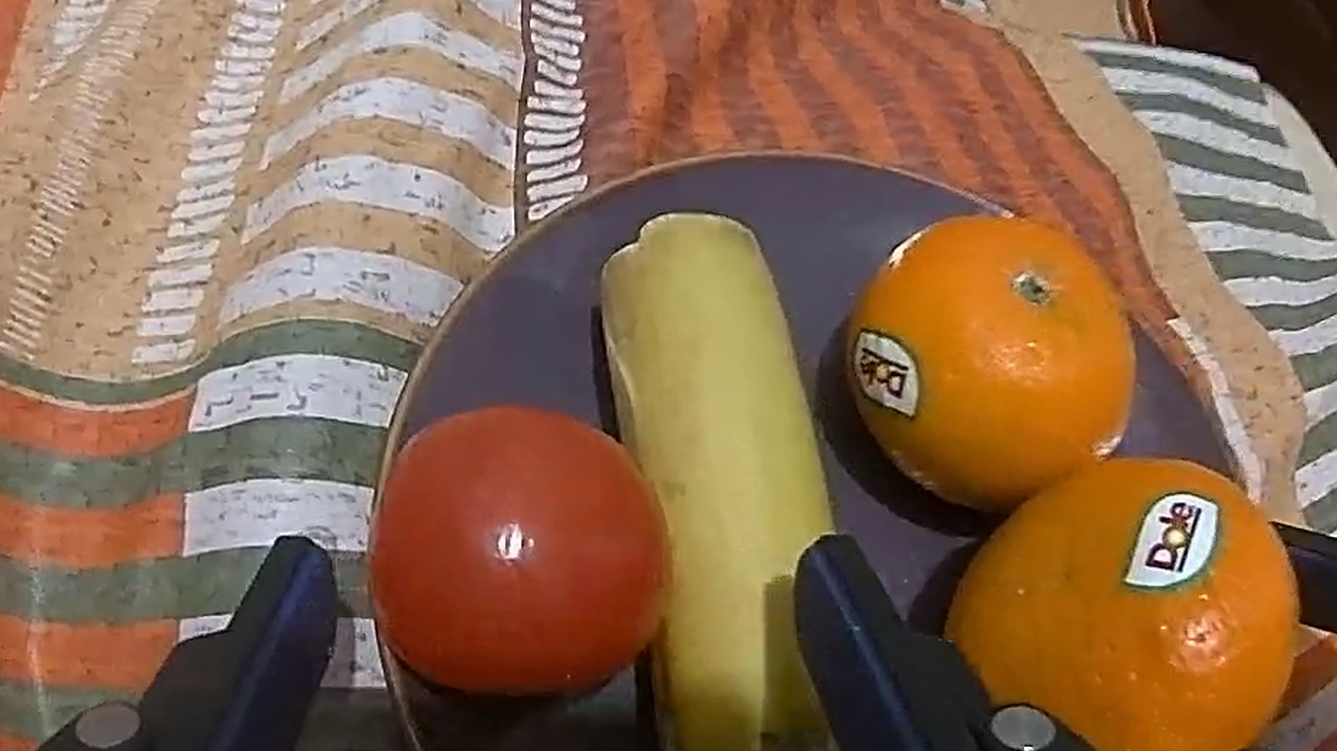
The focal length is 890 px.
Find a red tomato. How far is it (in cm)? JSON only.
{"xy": [514, 550], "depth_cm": 11.9}
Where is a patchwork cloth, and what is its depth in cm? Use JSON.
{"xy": [20, 259], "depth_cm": 17.0}
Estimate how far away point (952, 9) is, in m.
0.32
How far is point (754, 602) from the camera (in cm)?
13.1
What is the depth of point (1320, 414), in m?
0.20
